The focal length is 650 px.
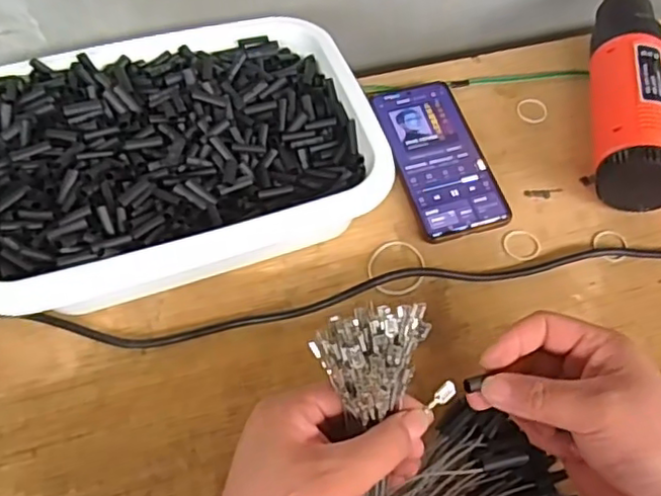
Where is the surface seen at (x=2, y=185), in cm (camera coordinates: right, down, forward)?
(-21.7, -4.2, 46.3)

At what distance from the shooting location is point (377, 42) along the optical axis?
2.224 ft

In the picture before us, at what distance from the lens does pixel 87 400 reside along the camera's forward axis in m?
0.468

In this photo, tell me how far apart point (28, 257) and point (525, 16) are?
560 millimetres

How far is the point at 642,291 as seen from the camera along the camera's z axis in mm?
486

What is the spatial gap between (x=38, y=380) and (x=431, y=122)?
370mm

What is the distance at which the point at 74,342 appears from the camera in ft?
1.607

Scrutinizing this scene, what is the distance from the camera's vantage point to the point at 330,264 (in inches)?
20.36

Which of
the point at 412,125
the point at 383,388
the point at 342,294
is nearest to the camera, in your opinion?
the point at 383,388

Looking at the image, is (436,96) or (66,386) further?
(436,96)

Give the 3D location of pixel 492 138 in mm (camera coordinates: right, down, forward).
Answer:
(149, -101, 578)

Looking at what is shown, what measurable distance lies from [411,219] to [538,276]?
0.370 ft

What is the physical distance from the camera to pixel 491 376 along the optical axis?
0.361 m

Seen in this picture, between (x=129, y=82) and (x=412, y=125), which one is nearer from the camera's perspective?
(x=129, y=82)

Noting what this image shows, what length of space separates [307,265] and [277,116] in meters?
0.119

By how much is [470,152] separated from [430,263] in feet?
0.380

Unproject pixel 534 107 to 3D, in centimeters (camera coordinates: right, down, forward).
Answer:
(19.5, -13.4, 59.7)

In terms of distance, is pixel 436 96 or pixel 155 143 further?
pixel 436 96

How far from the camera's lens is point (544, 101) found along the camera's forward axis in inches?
23.68

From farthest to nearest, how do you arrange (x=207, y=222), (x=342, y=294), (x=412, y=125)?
(x=412, y=125) > (x=342, y=294) > (x=207, y=222)

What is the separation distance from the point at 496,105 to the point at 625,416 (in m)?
0.358

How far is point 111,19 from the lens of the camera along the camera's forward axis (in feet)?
1.946

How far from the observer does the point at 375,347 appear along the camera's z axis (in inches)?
13.48
